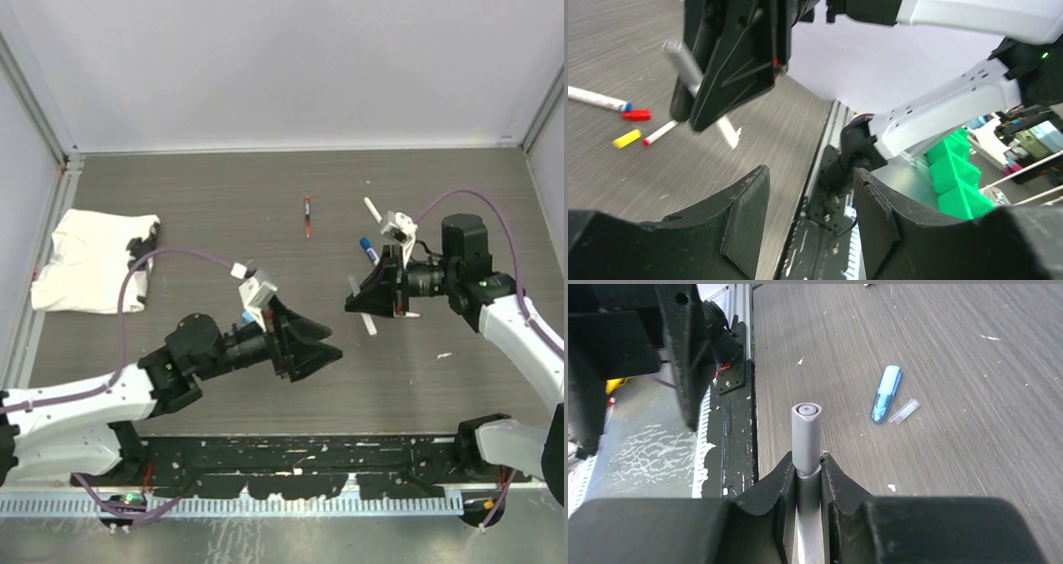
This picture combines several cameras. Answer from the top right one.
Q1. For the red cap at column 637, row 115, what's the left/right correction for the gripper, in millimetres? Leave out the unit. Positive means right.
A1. -252

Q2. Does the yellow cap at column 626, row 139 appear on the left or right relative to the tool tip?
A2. left

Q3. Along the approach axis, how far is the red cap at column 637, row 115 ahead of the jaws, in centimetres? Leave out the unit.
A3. 17.6

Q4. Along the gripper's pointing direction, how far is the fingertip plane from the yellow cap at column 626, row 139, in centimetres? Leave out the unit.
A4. 13.3

